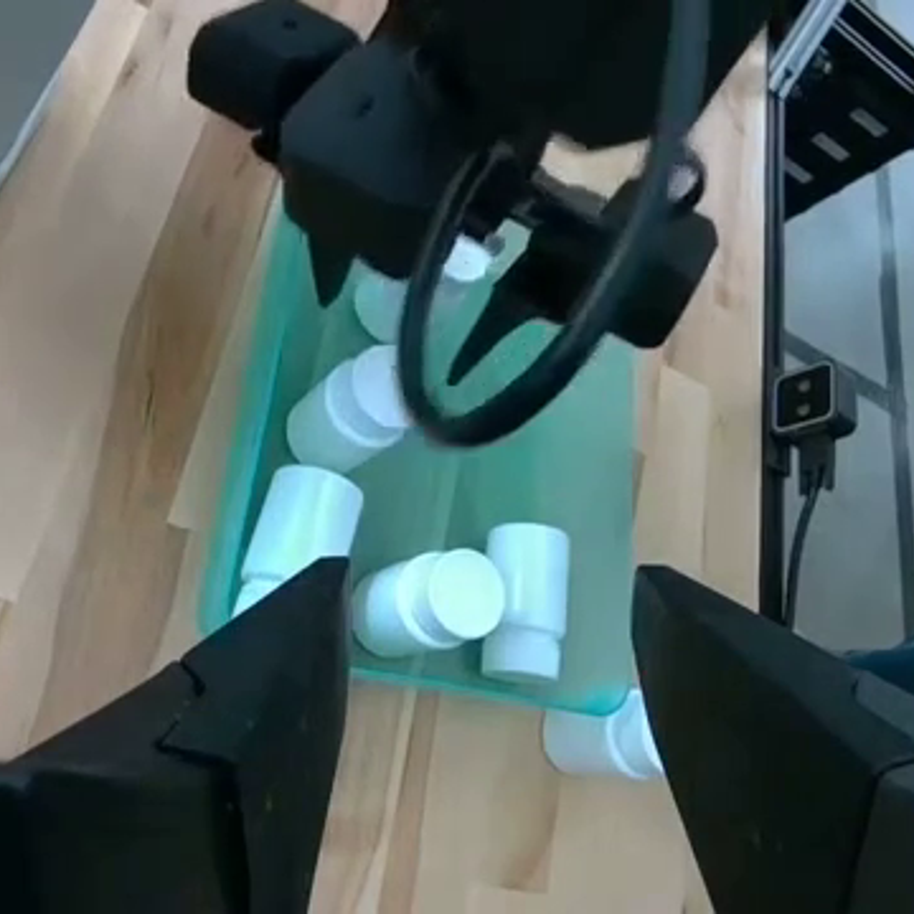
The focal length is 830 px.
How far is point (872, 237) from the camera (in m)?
2.606
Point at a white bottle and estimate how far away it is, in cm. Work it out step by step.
Location: (427, 605)
Opposite edges: (420, 556), (435, 649)
Span in pixels = √((435 - 420)² + (649 - 556)²) = 94 px
Actual span ≈ 3.8 cm
Distance = focal length × actual span / span in pixels = 830 × 3.8 / 94 = 33.6 cm
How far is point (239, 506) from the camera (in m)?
0.359
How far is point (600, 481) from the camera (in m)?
0.478
